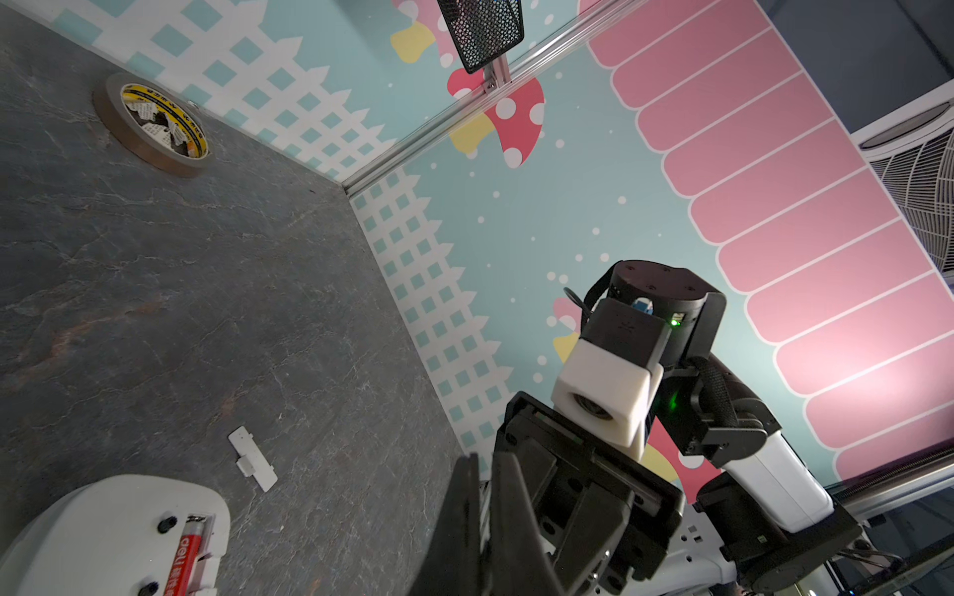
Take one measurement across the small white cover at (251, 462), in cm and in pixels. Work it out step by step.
Real size ≈ 5.8 cm
Edge pixels: (232, 431), (269, 489)
Size in the image = √((269 − 232)² + (489 − 431)²) = 69 px
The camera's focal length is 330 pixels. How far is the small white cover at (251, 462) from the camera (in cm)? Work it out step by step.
Distance = focal length × real size ÷ size in the image = 330 × 5.8 ÷ 69 = 27.7 cm
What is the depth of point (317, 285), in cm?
50.5
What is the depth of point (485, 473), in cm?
76.0
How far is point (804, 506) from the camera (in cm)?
28.9
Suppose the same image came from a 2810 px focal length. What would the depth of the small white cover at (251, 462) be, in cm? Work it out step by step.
Distance = focal length × real size ÷ size in the image = 2810 × 5.8 ÷ 69 = 236.2 cm
